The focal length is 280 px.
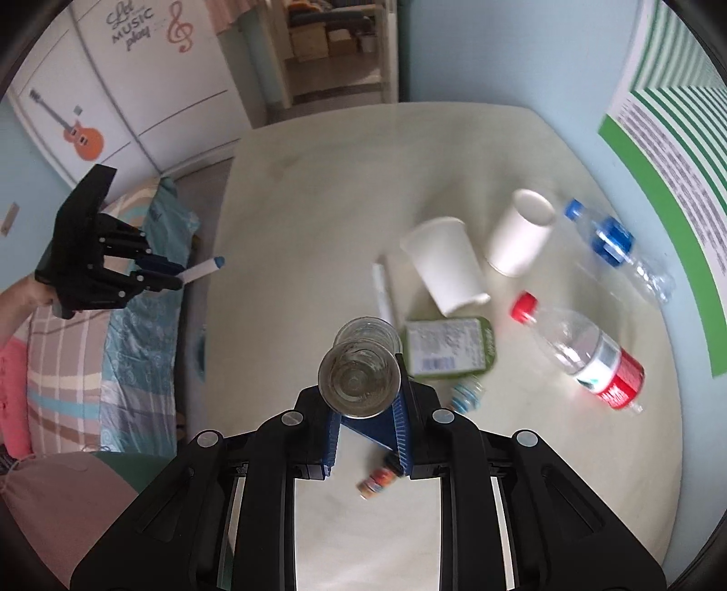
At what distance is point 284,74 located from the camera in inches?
64.26

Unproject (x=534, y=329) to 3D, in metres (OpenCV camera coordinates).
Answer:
(0.191, 0.036, 0.277)

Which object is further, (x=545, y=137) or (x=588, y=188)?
(x=545, y=137)

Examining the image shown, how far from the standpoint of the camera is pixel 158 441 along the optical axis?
707mm

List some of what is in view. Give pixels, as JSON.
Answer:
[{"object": "clear ribbed plastic bottle", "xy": [359, 373]}]

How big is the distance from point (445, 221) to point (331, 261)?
143 millimetres

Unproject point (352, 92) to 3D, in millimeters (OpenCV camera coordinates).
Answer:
(-121, -1746, 1897)

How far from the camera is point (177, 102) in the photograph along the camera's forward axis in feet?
3.65

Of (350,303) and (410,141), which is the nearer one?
(350,303)

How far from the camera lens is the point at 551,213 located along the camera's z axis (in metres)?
0.24

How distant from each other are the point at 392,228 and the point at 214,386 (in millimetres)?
293

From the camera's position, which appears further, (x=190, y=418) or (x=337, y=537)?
(x=190, y=418)

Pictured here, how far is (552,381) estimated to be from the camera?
25.1 cm

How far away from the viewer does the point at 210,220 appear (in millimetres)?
1362

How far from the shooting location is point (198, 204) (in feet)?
4.72

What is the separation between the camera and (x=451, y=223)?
0.27m

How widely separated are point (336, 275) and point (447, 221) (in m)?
0.14

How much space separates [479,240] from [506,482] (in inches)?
12.39
